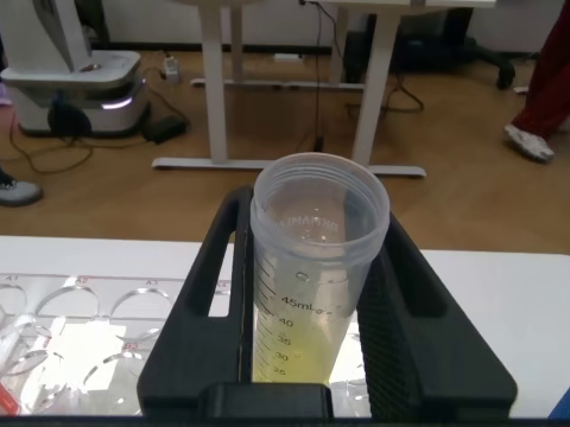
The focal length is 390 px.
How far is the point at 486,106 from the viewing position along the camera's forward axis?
2.332 m

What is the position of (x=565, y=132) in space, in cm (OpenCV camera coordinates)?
(150.7, -43.7, 210.9)

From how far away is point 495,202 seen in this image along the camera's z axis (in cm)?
160.2

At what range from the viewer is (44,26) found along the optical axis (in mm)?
1580

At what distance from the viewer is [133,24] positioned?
113.53 inches

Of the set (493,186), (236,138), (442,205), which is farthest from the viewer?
(236,138)

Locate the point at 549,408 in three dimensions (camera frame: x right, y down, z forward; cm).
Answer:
(16.0, 11.8, 23.5)

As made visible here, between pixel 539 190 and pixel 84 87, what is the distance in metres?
2.047

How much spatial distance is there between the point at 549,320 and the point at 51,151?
1970mm

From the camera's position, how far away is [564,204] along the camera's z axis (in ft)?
5.277

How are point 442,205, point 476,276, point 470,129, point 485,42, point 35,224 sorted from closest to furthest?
point 476,276, point 35,224, point 442,205, point 470,129, point 485,42

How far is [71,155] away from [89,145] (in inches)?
4.08

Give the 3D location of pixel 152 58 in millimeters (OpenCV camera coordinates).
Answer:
(-971, -1136, 2792)

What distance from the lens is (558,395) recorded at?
0.793ft

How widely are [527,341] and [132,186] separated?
5.012ft

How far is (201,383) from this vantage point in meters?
0.086

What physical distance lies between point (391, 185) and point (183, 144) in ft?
3.218

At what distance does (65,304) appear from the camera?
216mm

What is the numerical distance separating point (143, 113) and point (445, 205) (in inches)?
60.12

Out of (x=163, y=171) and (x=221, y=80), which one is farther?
(x=163, y=171)

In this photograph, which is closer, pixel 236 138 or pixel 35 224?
pixel 35 224

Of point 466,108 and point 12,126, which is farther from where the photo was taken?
point 466,108

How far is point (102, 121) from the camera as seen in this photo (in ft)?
5.854
